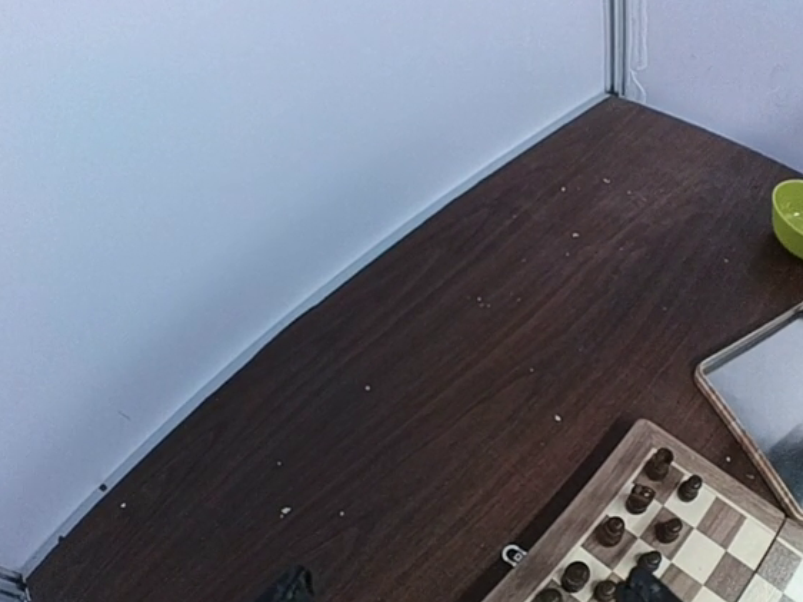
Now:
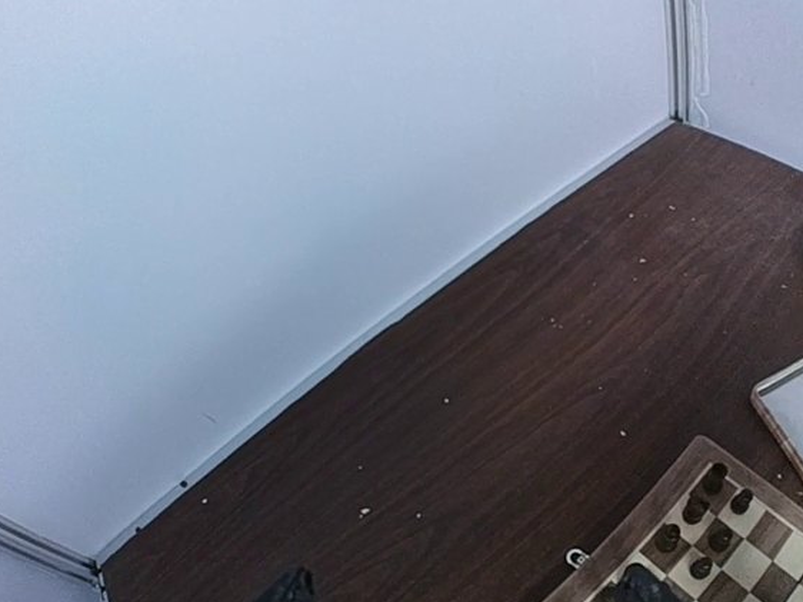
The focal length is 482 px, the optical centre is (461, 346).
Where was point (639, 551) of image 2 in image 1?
[580, 546]
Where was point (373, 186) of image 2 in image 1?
[287, 161]
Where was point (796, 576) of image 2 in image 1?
[752, 566]
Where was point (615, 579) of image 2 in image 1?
[555, 577]
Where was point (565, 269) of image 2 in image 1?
[492, 245]
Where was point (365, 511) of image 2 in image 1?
[285, 510]
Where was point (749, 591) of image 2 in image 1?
[702, 584]
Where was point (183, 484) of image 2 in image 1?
[102, 487]
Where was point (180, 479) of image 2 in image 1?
[99, 483]
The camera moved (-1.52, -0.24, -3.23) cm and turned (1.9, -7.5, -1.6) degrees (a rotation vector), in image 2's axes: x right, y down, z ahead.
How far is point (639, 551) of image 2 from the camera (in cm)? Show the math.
Match in image 1: (580, 546)
Lens distortion: too large to triangulate
Estimated depth ≈ 32.9 cm
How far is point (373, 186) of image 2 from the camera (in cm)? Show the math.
Match in image 1: (287, 161)
Lens distortion: too large to triangulate
Estimated depth ≈ 49.7 cm
